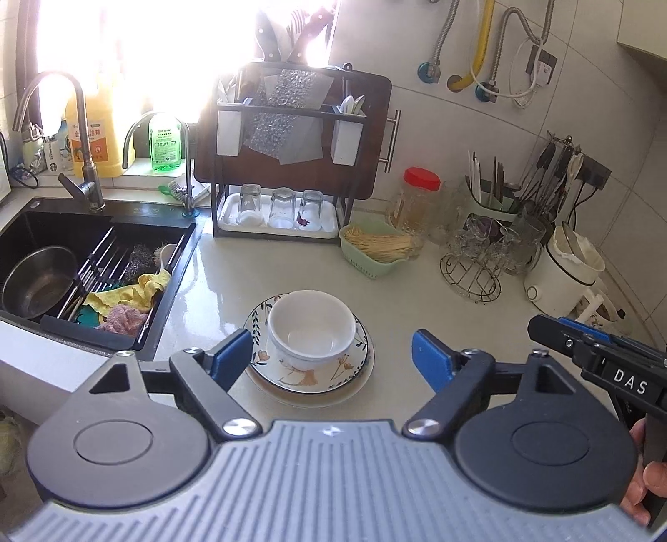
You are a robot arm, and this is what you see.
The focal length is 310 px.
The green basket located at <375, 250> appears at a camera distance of 63.0 centimetres.
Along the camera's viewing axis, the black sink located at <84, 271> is 52.8 centimetres out.
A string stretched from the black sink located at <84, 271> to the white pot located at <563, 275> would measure 109.2 centimetres.
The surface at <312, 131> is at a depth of 55.4 centimetres.
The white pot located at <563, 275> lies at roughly 58.9 centimetres from the camera.
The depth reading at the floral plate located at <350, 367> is 42.8 centimetres.
